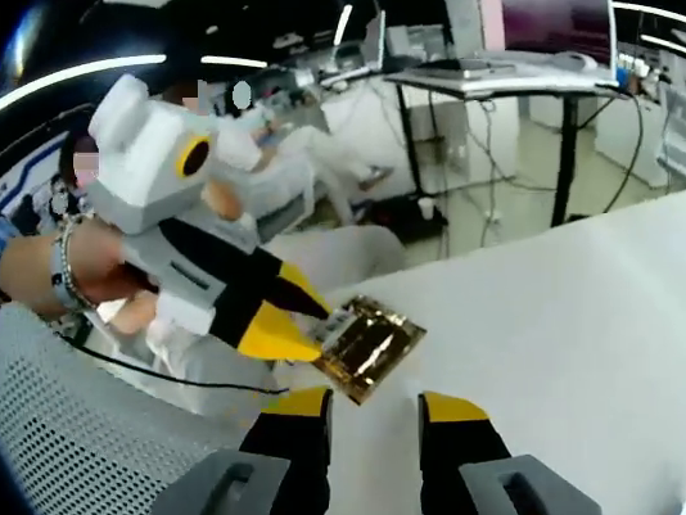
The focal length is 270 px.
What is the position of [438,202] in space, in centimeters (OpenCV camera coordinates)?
(60.9, -36.1, 165.4)

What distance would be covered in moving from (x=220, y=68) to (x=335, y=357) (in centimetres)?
452.4

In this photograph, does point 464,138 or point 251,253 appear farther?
point 464,138

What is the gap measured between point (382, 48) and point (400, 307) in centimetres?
102.8

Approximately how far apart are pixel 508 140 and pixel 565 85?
168.6 cm

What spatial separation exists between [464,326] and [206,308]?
150mm

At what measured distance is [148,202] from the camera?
111 mm

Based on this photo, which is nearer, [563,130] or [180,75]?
[563,130]

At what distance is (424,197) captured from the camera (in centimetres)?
139.4

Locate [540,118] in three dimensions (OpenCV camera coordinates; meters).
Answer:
(2.270, -1.711, 2.298)

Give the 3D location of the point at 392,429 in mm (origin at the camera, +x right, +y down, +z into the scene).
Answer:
(24, 90, 121)

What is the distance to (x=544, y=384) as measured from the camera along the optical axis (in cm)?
10.7

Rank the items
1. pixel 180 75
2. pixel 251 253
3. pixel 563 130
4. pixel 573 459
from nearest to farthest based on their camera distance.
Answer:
pixel 573 459, pixel 251 253, pixel 563 130, pixel 180 75

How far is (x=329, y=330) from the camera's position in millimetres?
177

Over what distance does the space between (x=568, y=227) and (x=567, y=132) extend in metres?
0.37

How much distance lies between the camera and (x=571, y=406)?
3.55 inches

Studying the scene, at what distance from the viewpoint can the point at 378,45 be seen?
807mm

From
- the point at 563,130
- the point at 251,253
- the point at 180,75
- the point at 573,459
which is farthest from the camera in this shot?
the point at 180,75

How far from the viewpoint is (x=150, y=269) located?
0.375 ft

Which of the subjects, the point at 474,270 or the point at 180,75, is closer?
the point at 474,270

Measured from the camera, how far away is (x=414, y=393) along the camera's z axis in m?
0.13

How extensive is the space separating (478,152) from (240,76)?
3.58 m

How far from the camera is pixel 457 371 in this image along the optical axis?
13.5 centimetres
